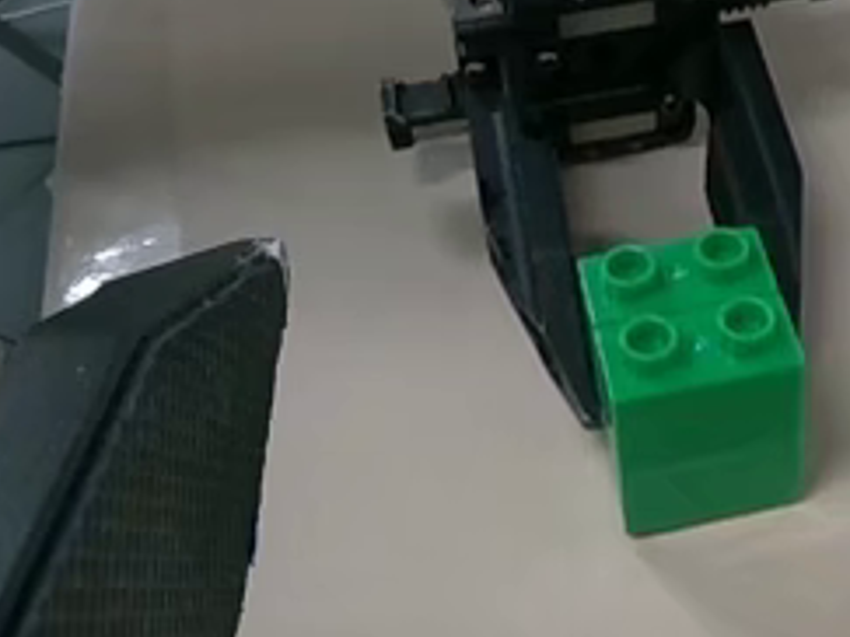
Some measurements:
how wide the green cube is?
About 31 millimetres.
What is the depth value of the green cube?
About 218 millimetres.
Sanity check: how long is the green cube really?
About 46 millimetres.
